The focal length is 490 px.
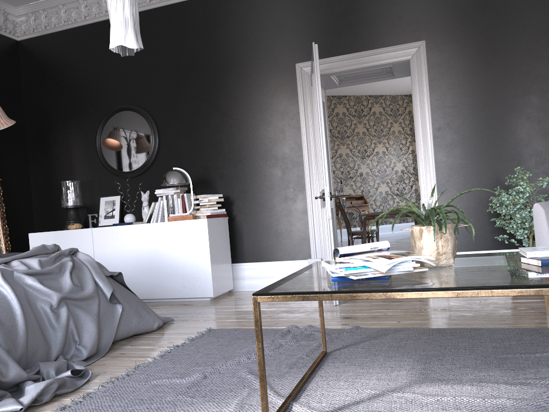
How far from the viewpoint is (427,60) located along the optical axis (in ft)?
17.0

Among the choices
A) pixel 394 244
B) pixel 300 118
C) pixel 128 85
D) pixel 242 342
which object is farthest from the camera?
pixel 394 244

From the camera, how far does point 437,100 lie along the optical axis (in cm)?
514

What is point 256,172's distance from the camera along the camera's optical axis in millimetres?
5764

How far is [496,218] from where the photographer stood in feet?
16.3

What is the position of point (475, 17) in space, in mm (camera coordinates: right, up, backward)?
(2017, 1893, -5023)

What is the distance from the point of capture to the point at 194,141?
6010 millimetres

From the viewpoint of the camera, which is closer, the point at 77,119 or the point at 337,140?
the point at 77,119

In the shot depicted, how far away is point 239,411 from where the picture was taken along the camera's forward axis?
2.17 metres

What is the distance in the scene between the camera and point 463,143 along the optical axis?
507cm

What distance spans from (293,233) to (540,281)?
4.01m

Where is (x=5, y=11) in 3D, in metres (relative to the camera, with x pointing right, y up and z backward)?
(-3.53, 2.55, -6.56)

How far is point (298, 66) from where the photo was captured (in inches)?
219

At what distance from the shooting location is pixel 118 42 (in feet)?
9.06

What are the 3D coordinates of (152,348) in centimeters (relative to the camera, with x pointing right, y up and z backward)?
(-86, -100, -347)

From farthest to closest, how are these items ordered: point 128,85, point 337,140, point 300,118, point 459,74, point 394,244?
point 337,140 > point 394,244 > point 128,85 > point 300,118 > point 459,74

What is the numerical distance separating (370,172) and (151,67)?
8496 millimetres

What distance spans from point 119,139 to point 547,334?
17.0 ft

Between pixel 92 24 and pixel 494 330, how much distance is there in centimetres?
590

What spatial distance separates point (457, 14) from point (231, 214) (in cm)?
322

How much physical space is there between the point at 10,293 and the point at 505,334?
3054 mm

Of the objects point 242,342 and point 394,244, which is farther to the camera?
point 394,244
